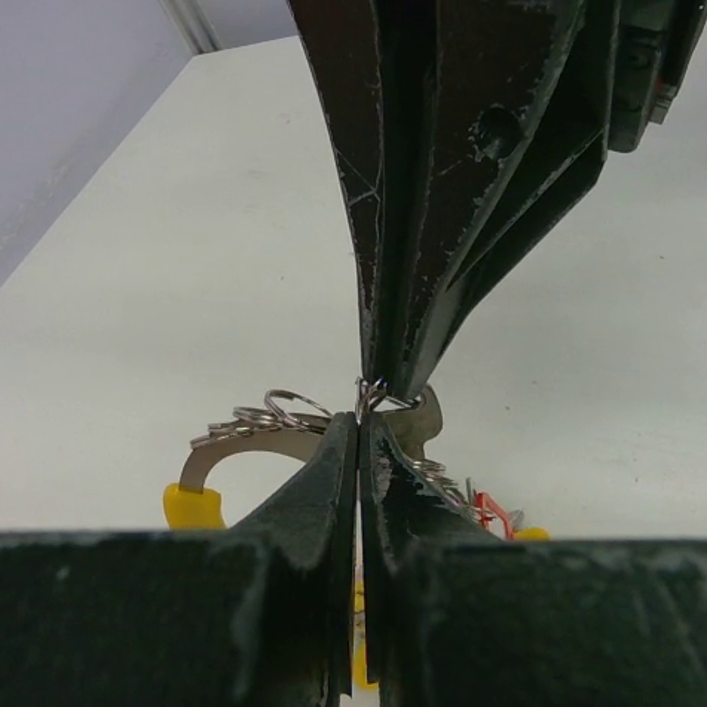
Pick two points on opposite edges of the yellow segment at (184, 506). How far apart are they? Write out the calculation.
Physical size ~ 1.6 cm
Opposite edges: (164, 507), (220, 505)
Apparent size = sqrt((220 - 164)**2 + (507 - 505)**2) = 56 px
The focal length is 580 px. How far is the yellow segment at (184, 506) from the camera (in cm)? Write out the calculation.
Depth = focal length * physical size / apparent size = 580 * 1.6 / 56 = 16.6 cm
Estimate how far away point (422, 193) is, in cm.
11.2
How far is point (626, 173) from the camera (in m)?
0.381
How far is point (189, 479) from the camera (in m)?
0.161
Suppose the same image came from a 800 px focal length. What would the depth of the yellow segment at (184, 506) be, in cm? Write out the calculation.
Depth = focal length * physical size / apparent size = 800 * 1.6 / 56 = 22.9 cm
